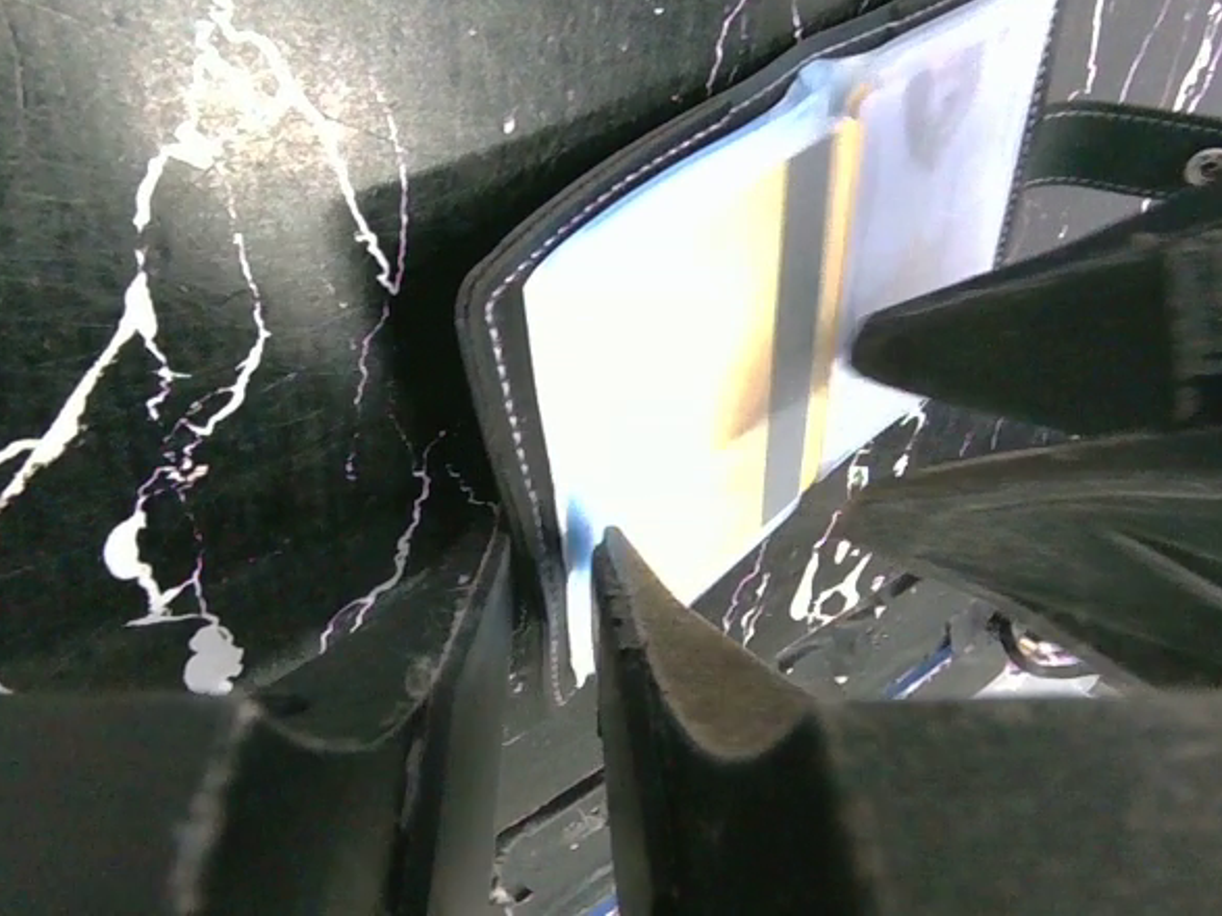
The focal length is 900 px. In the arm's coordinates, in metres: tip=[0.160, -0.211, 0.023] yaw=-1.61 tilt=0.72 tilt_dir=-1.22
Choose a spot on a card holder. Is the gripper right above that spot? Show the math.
Card holder: pixel (665, 307)
Going straight down, the gripper lands at: (546, 532)
Gap right in the image ≈ 0.021 m
Gap up in the image ≈ 0.037 m
Image right, in the arm's axes = (cos(yaw), sin(yaw)) = (cos(-1.61), sin(-1.61)) = (-0.039, -0.999)
Image up, in the arm's axes = (-sin(yaw), cos(yaw)) = (0.999, -0.039)
Move = gap right × image right + gap up × image up = 0.021 × (-0.039, -0.999) + 0.037 × (0.999, -0.039) = (0.036, -0.022) m
Target = tip + move = (0.160, -0.211) + (0.036, -0.022) = (0.196, -0.233) m
Distance to move = √(0.036² + (-0.022)²) = 0.042 m
Lined up (within 0.02 m)? 0.042 ≥ 0.02, so no
